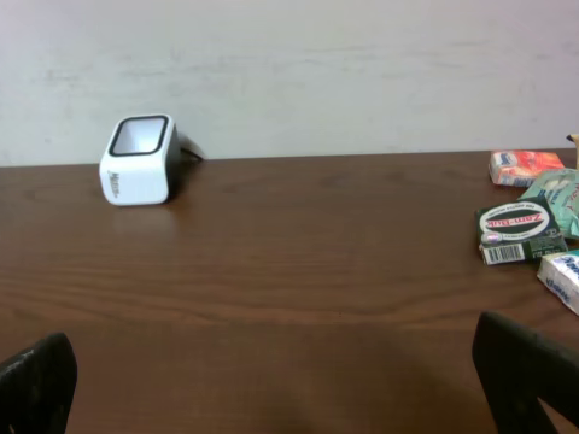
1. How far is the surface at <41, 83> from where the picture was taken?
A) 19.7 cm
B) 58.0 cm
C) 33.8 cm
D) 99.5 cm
B)
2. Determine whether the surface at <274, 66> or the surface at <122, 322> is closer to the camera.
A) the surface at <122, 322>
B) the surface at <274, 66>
A)
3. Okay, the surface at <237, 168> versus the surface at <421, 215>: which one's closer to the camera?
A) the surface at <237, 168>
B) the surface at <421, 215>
B)
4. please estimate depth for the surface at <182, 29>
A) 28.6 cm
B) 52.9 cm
B)
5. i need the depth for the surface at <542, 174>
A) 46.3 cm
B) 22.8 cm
A)
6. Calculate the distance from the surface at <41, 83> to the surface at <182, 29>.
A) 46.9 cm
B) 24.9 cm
B)
